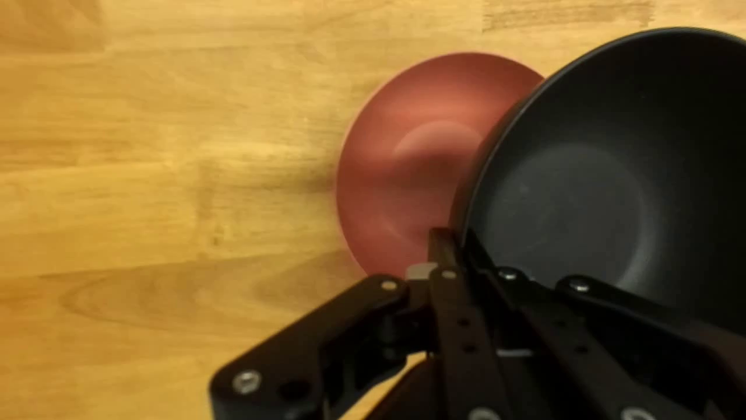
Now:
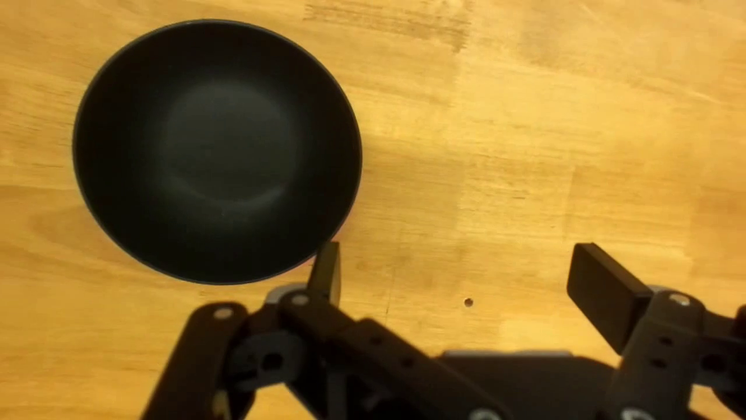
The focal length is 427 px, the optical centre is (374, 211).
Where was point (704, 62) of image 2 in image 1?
out of view
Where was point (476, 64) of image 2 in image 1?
hidden
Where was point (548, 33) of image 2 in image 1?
out of view
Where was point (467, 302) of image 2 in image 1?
hidden
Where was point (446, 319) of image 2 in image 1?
hidden
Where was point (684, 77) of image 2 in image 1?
out of view
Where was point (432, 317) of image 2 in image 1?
hidden
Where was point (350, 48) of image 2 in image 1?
[534, 48]
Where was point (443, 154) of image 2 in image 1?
hidden
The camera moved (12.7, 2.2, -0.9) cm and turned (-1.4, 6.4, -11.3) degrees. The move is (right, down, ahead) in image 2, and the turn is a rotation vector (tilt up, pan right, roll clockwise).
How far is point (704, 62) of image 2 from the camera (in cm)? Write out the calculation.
In image 1: out of view, so can't triangulate
Depth by eye ≈ 40.0 cm
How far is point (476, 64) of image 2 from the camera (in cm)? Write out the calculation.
In image 1: hidden, so can't triangulate
Depth by eye ≈ 36.5 cm
